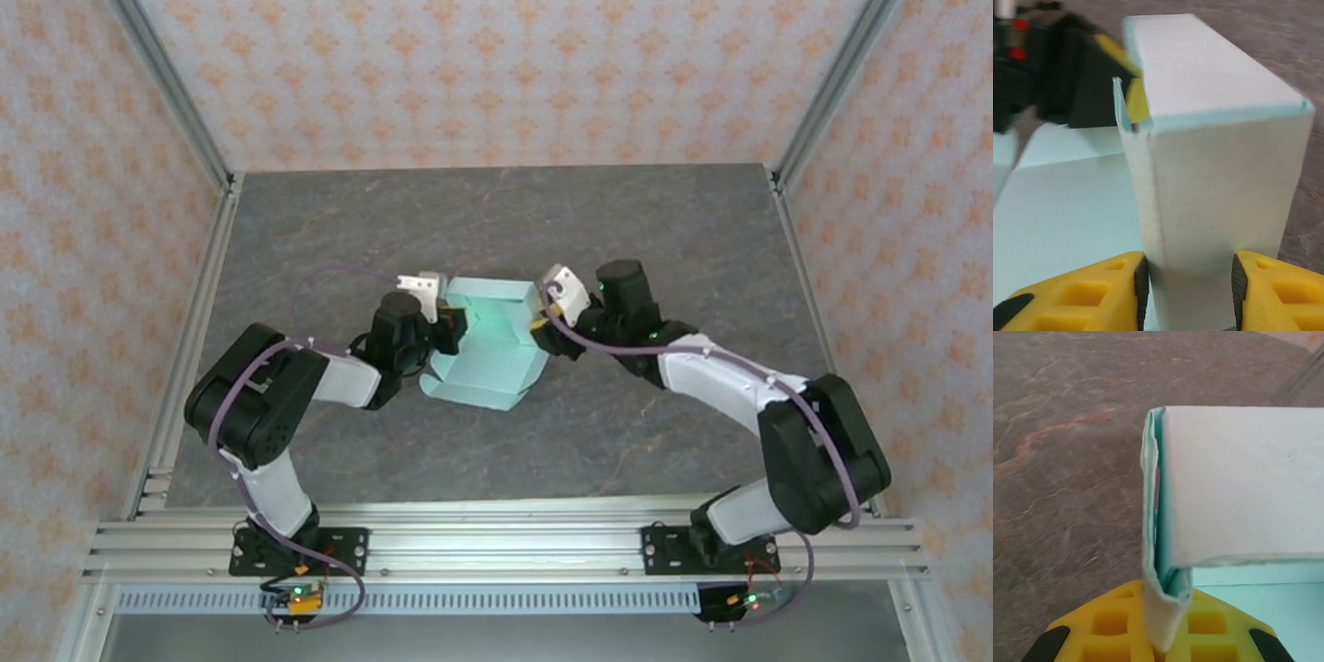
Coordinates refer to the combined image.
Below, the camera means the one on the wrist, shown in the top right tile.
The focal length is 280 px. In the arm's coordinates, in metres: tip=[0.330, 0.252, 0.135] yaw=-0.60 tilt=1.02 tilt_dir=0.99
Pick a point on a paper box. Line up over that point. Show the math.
Paper box: at (1215, 168)
Spot straight below the gripper: (1190, 263)
Offset right in the picture ~ 0.007 m
Offset up in the picture ~ 0.016 m
Picture right, in the arm's axes = (cos(yaw), sin(yaw)) = (cos(-0.60), sin(-0.60)) = (0.825, -0.565)
Picture up, in the arm's axes = (-sin(yaw), cos(yaw)) = (0.565, 0.825)
Move = offset right * picture right + offset up * picture up = 0.007 * (0.825, -0.565) + 0.016 * (0.565, 0.825) = (0.015, 0.009) m
Target = tip + move = (0.330, 0.252) + (0.015, 0.009) = (0.345, 0.261) m
Distance to move = sqrt(0.015**2 + 0.009**2) = 0.017 m
Lined up before the move (within 0.02 m)? 0.017 < 0.02, so yes
